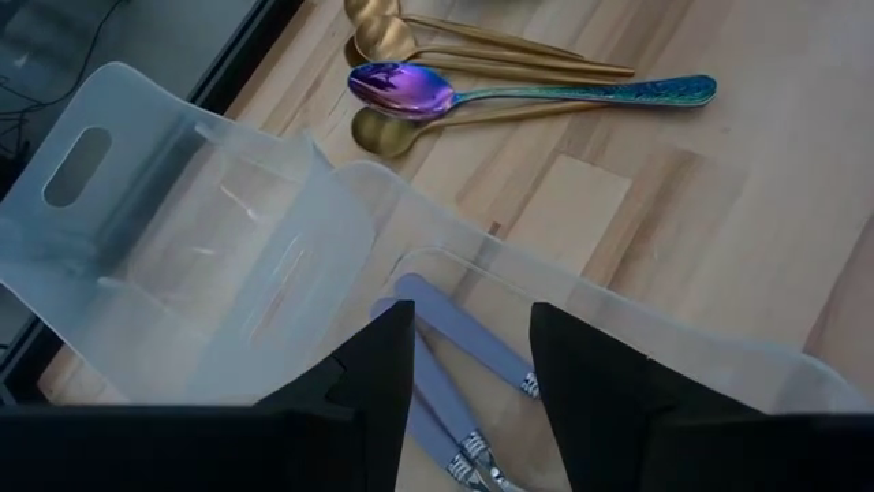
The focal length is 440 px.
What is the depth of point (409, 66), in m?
0.27
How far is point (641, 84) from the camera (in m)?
0.24
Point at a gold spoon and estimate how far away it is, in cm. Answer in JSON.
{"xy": [384, 34], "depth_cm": 29.1}
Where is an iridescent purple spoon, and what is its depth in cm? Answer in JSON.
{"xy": [402, 89], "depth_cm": 26.7}
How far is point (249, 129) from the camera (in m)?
0.33
